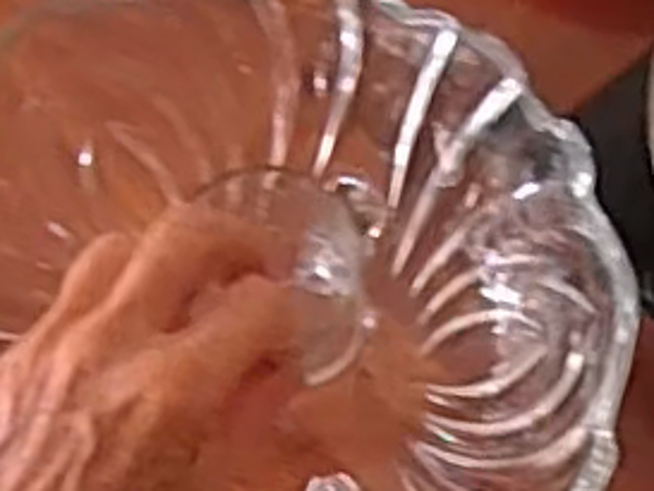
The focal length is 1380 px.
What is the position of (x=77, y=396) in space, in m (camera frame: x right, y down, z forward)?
(-0.062, 0.038, 0.351)

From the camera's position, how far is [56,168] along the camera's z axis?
1.554 feet

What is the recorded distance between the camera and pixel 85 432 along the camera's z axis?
34.7 cm

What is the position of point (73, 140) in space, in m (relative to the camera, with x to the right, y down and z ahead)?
(-0.084, -0.035, 0.473)

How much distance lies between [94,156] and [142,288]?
12.3cm

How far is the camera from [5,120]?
0.462 m

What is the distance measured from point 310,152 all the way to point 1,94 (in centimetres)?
10.2

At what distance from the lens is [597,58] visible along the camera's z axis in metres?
0.537

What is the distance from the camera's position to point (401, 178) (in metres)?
0.471

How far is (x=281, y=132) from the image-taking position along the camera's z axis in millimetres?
480

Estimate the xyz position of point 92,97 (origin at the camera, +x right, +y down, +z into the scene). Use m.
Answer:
(-0.077, -0.049, 0.471)

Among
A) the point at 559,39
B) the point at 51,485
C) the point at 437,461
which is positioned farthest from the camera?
the point at 559,39

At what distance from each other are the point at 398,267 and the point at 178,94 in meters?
0.094

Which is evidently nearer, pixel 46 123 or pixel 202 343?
pixel 202 343

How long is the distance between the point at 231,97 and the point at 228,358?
15.0 centimetres

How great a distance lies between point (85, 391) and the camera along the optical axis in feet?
1.150

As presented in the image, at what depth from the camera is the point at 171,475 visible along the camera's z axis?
34.7cm

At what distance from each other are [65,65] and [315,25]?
8.3 centimetres

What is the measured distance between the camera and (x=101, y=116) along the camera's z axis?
0.474 m

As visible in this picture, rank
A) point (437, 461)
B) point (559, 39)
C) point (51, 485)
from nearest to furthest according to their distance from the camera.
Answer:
point (51, 485) → point (437, 461) → point (559, 39)

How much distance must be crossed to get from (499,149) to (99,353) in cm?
16.0

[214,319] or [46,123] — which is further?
[46,123]

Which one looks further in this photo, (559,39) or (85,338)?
(559,39)
